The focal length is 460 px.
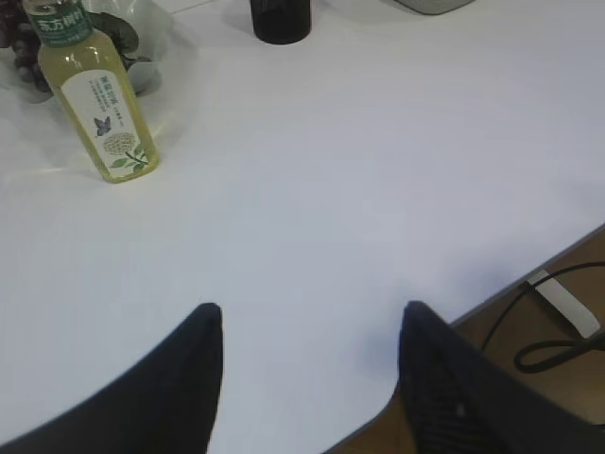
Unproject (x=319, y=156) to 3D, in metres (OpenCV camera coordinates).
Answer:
(0.017, -0.059, 0.484)

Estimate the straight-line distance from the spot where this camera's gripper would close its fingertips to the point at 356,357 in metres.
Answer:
0.249

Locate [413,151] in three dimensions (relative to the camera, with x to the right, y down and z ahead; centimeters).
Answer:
(11.5, -6.3, 48.2)

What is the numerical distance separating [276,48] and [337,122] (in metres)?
0.164

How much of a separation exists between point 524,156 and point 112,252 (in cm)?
40.7

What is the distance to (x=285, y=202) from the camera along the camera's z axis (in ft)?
1.472

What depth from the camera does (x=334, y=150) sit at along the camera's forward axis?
0.488 meters

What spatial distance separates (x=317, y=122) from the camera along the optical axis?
51.7cm

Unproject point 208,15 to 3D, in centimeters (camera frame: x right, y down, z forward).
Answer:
(-13.4, -28.0, 66.5)

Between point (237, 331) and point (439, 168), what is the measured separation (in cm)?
25.2

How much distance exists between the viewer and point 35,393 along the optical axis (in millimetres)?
348

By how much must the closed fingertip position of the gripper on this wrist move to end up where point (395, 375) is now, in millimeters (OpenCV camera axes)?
(66, 89, 224)

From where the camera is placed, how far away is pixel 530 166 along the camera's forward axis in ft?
1.518

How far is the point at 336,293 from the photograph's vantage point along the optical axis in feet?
1.270

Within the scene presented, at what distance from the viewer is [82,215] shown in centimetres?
44.9

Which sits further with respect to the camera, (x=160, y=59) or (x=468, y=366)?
(x=160, y=59)

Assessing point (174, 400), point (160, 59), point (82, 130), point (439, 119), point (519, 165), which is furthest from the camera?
point (160, 59)

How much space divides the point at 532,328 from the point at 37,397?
1.138 metres

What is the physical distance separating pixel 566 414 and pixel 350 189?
0.387 metres

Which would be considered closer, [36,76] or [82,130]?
[82,130]

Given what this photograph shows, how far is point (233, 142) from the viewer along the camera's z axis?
1.650 feet

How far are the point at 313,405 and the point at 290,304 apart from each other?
81 millimetres

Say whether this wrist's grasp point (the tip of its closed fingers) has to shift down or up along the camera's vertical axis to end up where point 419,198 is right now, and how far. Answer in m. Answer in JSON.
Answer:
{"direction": "up", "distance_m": 0.046}

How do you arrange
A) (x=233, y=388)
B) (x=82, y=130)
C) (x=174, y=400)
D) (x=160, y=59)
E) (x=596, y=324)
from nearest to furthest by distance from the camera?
(x=174, y=400) → (x=233, y=388) → (x=82, y=130) → (x=160, y=59) → (x=596, y=324)

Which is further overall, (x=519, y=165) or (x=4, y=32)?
(x=4, y=32)

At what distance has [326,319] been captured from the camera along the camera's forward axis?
1.226ft

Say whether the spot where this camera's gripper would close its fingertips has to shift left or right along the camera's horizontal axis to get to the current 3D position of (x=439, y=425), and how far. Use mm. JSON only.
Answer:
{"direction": "right", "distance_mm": 25}
